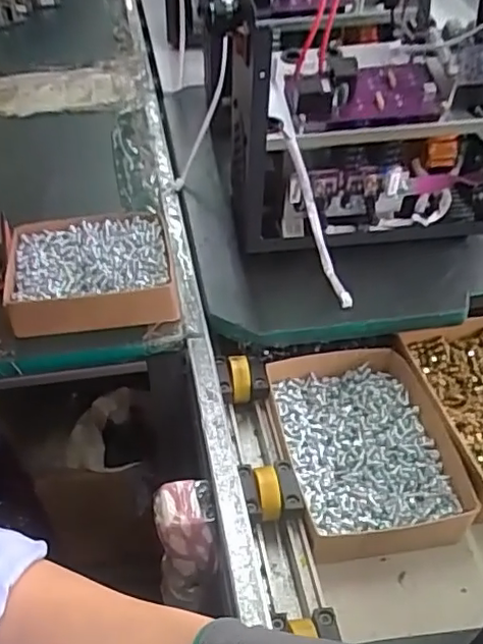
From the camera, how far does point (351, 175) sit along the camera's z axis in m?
0.666

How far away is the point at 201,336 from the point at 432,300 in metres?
0.235

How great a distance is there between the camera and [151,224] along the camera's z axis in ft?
2.237

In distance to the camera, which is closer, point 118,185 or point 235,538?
point 235,538

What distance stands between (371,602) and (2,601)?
30.4 centimetres

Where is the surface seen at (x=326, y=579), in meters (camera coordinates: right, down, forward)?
(0.075, 0.221, 0.486)

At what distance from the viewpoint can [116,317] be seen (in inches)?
23.28

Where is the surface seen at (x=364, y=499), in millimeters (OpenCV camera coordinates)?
(111, 162, 529)

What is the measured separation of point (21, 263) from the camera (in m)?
0.649

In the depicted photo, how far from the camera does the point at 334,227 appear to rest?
0.694 m

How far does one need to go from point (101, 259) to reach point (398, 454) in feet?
1.182

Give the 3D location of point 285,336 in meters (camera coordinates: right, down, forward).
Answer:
(0.042, 0.020, 0.608)

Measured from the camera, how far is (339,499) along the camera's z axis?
20.80 inches

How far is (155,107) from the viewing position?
1.022 metres

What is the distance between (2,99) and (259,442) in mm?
755

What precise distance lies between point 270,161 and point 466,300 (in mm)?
237

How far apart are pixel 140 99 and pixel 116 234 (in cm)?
41.6

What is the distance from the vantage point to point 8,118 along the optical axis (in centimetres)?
97.8

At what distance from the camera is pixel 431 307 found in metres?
0.630

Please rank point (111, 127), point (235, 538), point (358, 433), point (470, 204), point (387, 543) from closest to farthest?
point (235, 538) < point (387, 543) < point (358, 433) < point (470, 204) < point (111, 127)

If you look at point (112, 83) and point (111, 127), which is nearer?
point (111, 127)

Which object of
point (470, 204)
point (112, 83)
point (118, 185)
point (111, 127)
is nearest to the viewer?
point (470, 204)

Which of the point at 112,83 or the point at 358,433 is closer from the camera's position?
the point at 358,433
